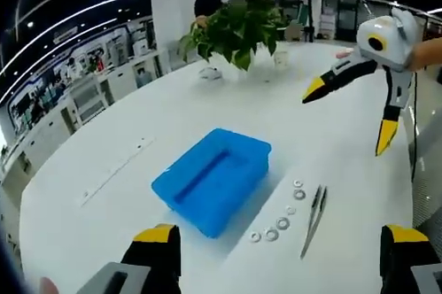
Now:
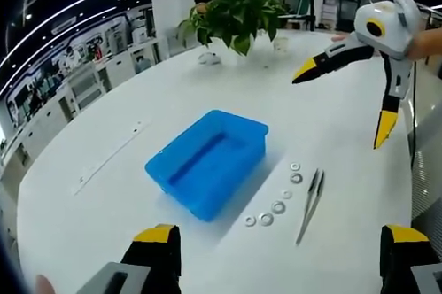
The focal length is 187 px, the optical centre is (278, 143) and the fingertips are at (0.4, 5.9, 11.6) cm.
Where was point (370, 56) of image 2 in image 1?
[374, 70]
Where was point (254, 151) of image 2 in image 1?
[258, 169]
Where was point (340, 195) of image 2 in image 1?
[343, 208]
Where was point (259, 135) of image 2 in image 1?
[263, 153]
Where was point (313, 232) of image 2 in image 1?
[316, 245]
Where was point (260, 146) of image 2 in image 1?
[264, 164]
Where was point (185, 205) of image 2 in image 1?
[192, 222]
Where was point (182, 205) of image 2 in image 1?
[188, 222]
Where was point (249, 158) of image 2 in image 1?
[253, 176]
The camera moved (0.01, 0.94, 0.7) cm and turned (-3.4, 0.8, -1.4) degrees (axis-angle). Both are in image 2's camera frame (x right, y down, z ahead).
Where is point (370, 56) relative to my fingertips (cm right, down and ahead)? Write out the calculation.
In image 1: (374, 70)
Lens distortion: too large to triangulate
Depth by eye ~ 22.5 cm
Right of the camera ~ 13.3 cm
Down from the camera ~ -12.7 cm
Offset = (right, down, depth) - fingertips = (13.3, -12.7, 22.5) - (0.4, 5.9, 11.6) = (12.9, -18.6, 10.9) cm
Between the fingers? no
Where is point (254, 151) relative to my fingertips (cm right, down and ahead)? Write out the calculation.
In image 1: (258, 169)
Lens distortion: small
With the camera's turn undone = (258, 169) rotated by (3.4, -0.8, 1.4) degrees = (255, 157)
Shift in y = 157 - 151 = 6 px, too small to triangulate
Depth by eye ~ 27.2 cm
Right of the camera = (x - centre x) * depth / focal length = (254 - 278) * 27.2 / 187 = -3.5 cm
Down from the camera = (y - centre y) * depth / focal length = (151 - 143) * 27.2 / 187 = 1.2 cm
Offset = (right, down, depth) - fingertips = (-3.5, 1.2, 27.2) - (0.4, 5.9, 11.6) = (-3.9, -4.7, 15.6) cm
Between the fingers? no
